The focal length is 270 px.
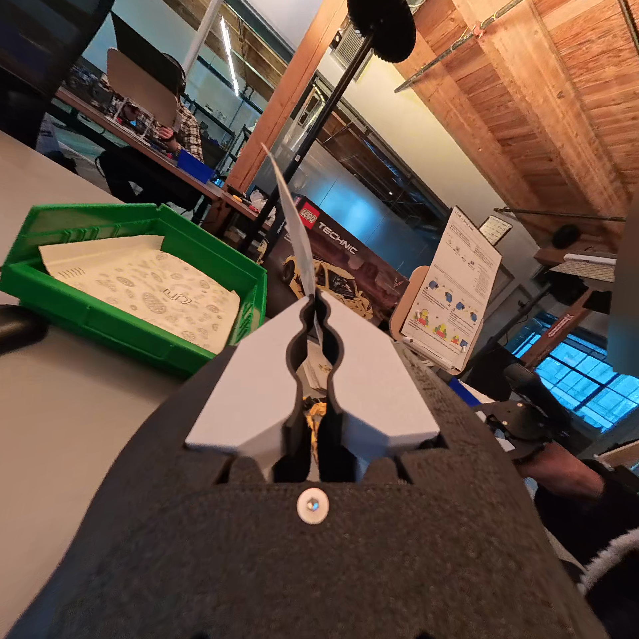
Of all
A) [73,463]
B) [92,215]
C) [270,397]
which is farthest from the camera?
[92,215]

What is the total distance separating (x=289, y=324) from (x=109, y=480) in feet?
0.219

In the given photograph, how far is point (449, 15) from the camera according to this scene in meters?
2.750

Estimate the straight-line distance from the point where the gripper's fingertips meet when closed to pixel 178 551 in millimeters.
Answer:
123

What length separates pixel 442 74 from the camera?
3365mm

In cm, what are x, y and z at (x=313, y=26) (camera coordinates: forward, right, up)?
(203.7, -4.7, 222.7)

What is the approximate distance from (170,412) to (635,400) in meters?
7.556

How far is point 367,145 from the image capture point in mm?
3972

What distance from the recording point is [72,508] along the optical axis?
0.162 metres

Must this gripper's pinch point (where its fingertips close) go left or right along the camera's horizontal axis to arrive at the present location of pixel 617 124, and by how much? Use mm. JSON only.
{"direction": "right", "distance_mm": 2938}

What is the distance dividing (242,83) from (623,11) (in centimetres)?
444.8

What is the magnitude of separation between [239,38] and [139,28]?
60.09 inches

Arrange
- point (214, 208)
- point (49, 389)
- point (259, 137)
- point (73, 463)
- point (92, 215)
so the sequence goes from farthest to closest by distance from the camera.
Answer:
point (259, 137) > point (214, 208) > point (92, 215) > point (49, 389) > point (73, 463)

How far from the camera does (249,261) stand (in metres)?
0.525

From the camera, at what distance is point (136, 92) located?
4.922ft

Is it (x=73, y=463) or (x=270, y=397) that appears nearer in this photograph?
(x=270, y=397)

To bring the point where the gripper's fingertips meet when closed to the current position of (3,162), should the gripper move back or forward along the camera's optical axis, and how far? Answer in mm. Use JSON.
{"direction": "forward", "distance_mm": 305}

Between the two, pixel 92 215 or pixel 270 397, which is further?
pixel 92 215

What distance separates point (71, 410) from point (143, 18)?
15.601 feet

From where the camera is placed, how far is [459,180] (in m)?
4.080

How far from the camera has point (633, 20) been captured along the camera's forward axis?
1932mm

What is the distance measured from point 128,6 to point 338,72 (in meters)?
2.376

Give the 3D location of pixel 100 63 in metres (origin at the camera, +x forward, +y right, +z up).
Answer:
(2.818, -2.307, 2.695)

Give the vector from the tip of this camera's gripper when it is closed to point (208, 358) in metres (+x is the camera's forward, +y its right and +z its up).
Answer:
(0.124, -0.114, -0.055)

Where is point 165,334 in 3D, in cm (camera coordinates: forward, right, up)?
(26.6, -15.3, -1.5)

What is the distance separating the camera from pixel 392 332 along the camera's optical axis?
74.6 centimetres

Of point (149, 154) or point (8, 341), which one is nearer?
point (8, 341)
